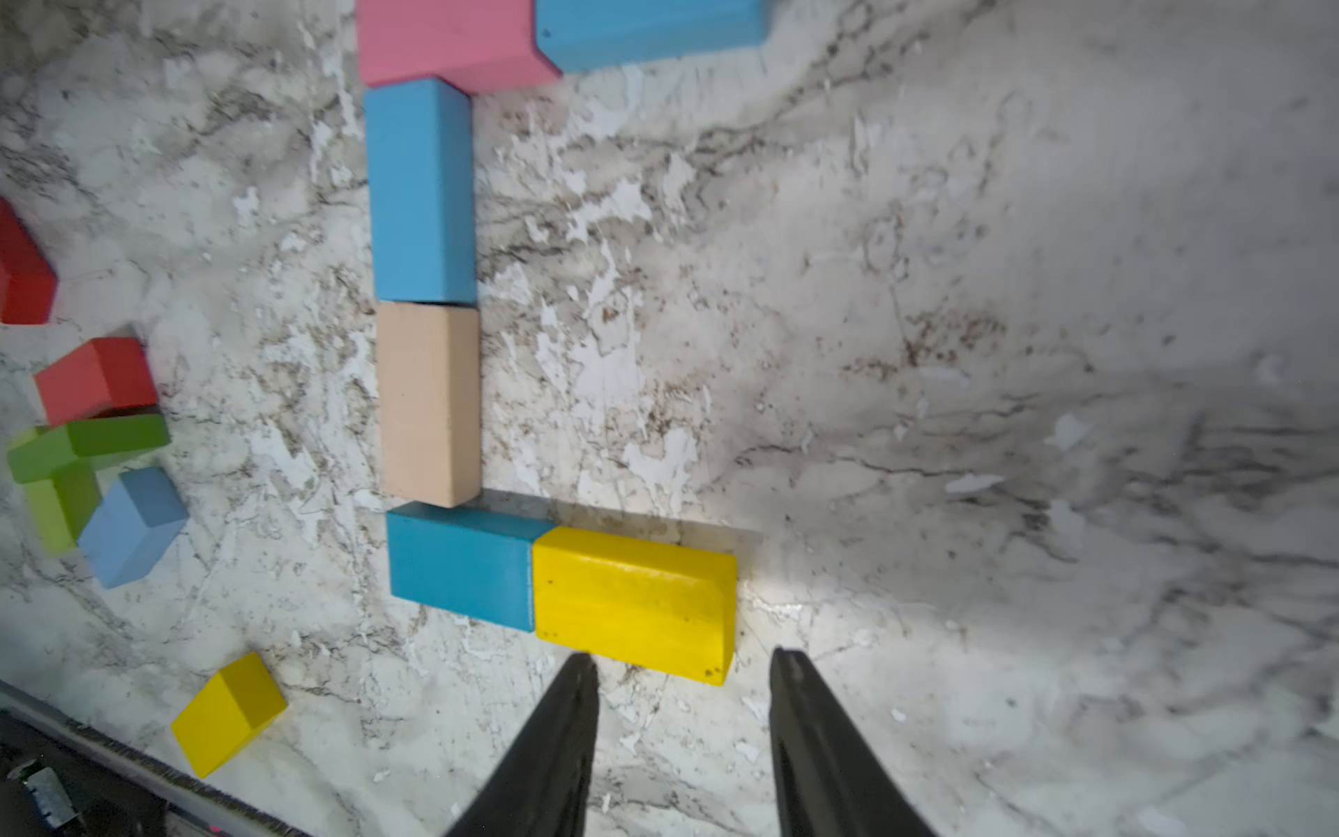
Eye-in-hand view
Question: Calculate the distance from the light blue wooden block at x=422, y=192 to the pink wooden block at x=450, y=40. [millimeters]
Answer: Approximately 38 millimeters

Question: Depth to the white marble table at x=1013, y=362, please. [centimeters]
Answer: Approximately 10.8 centimeters

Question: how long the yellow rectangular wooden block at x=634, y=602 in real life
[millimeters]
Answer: Approximately 61 millimeters

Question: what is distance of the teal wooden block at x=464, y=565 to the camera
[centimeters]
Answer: Approximately 15.1 centimeters

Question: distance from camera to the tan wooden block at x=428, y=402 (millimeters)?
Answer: Approximately 147 millimeters

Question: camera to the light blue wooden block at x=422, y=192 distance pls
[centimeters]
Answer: Approximately 13.8 centimeters

